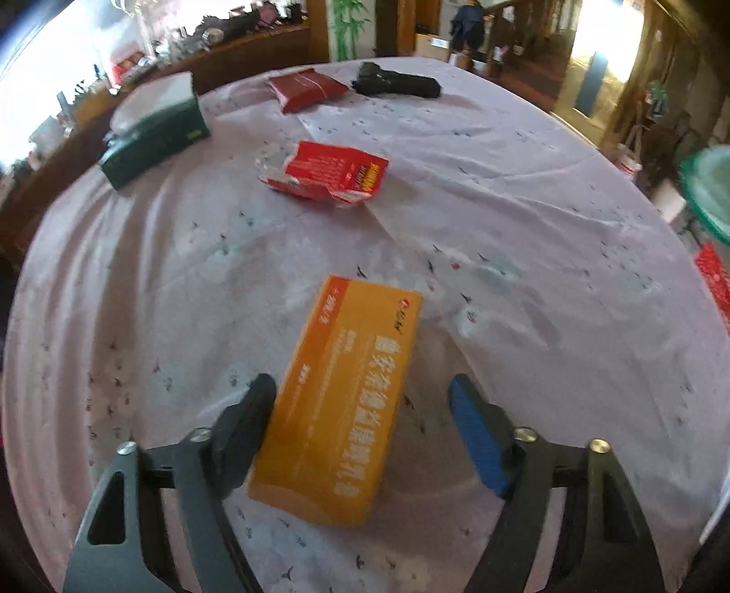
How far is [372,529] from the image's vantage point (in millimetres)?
99

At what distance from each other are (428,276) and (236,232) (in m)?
0.135

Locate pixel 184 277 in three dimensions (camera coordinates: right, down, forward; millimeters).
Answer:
(-124, -18, 166)

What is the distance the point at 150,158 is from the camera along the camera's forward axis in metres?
0.233

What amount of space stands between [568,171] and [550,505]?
0.307 meters

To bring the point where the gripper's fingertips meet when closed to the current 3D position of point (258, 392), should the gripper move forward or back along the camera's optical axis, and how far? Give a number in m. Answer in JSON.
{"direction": "back", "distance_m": 0.034}

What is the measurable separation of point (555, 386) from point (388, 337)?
105mm

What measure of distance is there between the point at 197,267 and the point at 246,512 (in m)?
0.156

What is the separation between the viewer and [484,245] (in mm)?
171

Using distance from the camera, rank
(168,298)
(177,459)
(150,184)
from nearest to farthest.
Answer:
(177,459) < (168,298) < (150,184)

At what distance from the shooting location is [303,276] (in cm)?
16.3

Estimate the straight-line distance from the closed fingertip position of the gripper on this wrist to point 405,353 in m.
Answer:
0.034

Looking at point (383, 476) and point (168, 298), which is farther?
point (168, 298)

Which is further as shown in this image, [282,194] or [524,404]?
[282,194]

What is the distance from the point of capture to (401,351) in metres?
0.105

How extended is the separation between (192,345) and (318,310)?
0.090 metres

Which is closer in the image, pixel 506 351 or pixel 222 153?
pixel 506 351

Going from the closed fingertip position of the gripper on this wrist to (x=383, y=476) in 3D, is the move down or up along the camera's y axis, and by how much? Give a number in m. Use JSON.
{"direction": "down", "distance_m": 0.045}

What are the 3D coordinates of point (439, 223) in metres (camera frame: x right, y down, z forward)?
(0.052, -0.054, 0.180)

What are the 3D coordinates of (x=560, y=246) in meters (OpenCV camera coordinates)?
(0.149, -0.043, 0.171)

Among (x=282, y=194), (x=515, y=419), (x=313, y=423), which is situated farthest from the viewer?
(x=282, y=194)

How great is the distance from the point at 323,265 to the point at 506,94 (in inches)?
17.38

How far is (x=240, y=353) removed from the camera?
0.141 meters

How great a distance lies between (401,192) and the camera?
0.195 meters

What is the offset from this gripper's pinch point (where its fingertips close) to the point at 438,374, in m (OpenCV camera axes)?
(0.038, 0.001, 0.003)

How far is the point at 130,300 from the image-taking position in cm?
15.7

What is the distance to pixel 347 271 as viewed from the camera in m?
0.163
